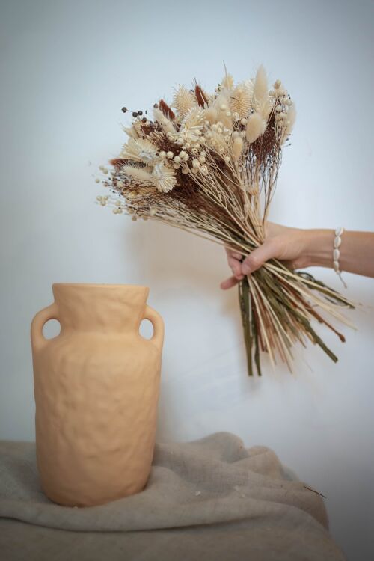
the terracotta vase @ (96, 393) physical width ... 0.159 m.
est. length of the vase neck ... 0.116 m.
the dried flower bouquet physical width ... 0.307 m.
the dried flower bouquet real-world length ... 0.475 m.
